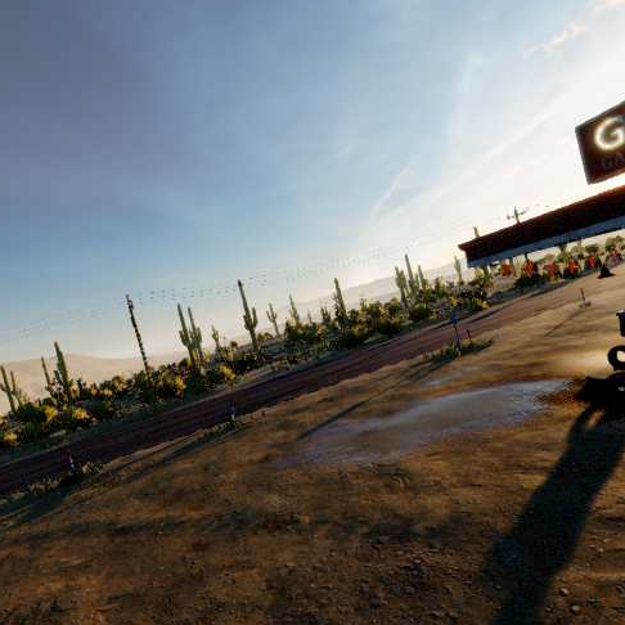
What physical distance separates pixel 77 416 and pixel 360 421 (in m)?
23.0

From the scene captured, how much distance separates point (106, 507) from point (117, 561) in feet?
12.4

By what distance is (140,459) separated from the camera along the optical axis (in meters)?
15.2

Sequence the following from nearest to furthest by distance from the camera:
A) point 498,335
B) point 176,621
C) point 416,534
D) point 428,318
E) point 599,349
point 176,621
point 416,534
point 599,349
point 498,335
point 428,318

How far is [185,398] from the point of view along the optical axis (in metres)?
27.7

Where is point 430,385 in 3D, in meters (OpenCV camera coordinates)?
(4.42, 2.87, 15.99)

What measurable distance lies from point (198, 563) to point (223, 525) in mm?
1314

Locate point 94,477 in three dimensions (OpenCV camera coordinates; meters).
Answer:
(-8.13, 6.22, 14.27)

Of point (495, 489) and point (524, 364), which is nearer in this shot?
point (495, 489)

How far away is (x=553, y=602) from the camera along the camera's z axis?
4.79m

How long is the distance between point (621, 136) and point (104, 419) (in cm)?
2882

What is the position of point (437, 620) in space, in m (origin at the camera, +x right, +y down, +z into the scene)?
(1.49, 3.72, 4.84)

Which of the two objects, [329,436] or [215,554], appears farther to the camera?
[329,436]

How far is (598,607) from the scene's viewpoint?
181 inches

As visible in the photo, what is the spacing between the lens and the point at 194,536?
27.2 feet

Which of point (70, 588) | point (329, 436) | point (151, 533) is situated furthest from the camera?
point (329, 436)

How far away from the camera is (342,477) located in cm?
951

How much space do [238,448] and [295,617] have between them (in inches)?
342

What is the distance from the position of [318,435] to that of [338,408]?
2.77 metres

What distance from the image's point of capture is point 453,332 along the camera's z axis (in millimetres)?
27435

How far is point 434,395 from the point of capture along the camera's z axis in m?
14.6

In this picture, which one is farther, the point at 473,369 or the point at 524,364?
the point at 473,369

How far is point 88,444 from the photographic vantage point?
20.9 metres
